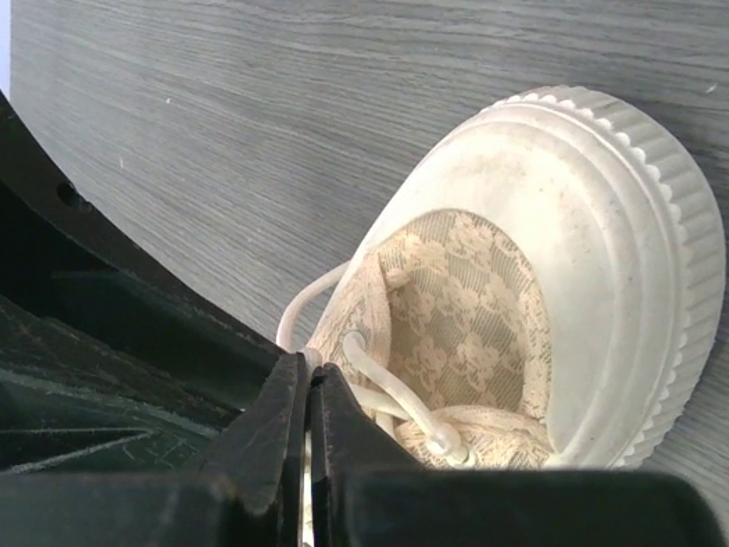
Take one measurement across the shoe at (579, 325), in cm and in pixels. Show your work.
True size ≈ 9.1 cm
Opposite edges: (404, 181), (681, 409)
Size in pixels = √((681 - 404)² + (409 - 181)²) = 359 px
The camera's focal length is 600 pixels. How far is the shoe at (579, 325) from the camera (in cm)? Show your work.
Depth = focal length · true size / size in pixels = 600 · 9.1 / 359 = 15.2 cm
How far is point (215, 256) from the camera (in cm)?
32.2
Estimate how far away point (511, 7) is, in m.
0.18
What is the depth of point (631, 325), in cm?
13.0
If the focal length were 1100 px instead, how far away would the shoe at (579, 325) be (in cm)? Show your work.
Depth = focal length · true size / size in pixels = 1100 · 9.1 / 359 = 27.9 cm
